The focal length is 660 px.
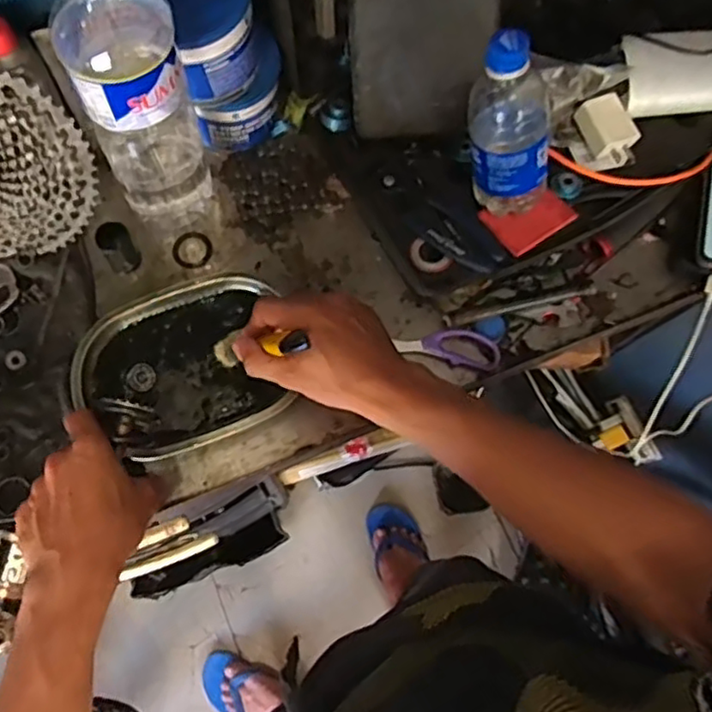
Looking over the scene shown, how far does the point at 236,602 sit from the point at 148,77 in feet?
3.763

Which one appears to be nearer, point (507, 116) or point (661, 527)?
point (661, 527)

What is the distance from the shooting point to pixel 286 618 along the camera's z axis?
4.503 ft

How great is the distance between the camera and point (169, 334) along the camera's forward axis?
2.069 feet

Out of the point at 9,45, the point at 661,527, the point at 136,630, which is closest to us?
the point at 661,527

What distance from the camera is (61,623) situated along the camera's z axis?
0.383 meters

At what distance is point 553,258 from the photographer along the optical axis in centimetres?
65.4

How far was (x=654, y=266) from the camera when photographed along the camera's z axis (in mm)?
698

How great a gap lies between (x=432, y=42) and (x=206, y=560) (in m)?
0.951

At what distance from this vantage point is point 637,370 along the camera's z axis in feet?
3.759

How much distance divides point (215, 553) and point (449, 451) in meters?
0.849

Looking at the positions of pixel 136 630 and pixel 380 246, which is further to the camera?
pixel 136 630

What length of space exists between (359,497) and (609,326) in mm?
897

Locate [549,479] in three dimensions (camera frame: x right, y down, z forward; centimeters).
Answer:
(12.6, 8.1, 46.0)

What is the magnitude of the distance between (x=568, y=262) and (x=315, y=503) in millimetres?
867

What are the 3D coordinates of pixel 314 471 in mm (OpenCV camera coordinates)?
(-72, 187, 1085)

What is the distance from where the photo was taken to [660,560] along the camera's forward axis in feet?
1.398

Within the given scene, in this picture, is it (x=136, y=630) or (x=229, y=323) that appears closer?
(x=229, y=323)

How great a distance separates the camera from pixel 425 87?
60.1 cm

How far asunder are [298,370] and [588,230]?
0.312m

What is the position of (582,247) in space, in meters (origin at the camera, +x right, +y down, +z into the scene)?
(0.223, -0.110, 0.690)

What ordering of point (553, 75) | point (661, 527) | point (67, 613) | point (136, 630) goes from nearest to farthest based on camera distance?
1. point (67, 613)
2. point (661, 527)
3. point (553, 75)
4. point (136, 630)

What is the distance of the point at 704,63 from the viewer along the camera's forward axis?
2.087 ft
